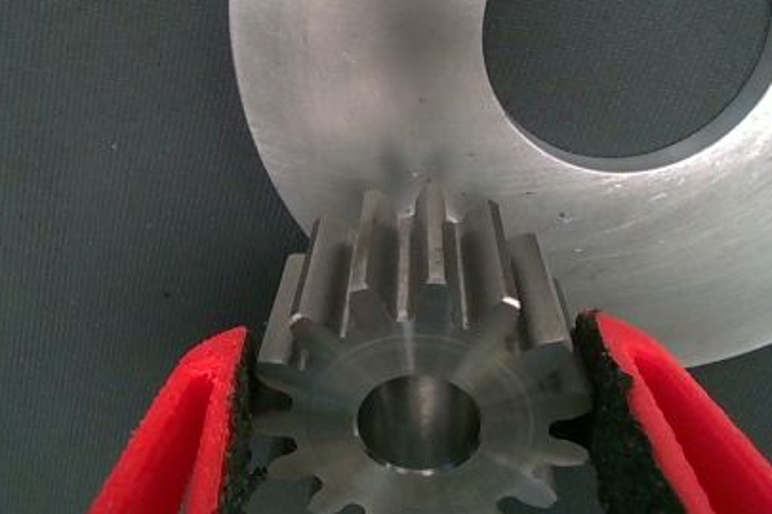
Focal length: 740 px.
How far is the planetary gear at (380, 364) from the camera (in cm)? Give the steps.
Physical span ≈ 3.8 cm
Opposite edges: (258, 364), (576, 364)
Span in pixels = 576 − 258 = 318 px
Distance from the camera = focal length × physical span ÷ span in pixels = 740 × 3.8 ÷ 318 = 8.8 cm
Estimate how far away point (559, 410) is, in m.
0.087
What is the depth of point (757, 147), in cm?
12.7
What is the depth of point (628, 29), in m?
0.126
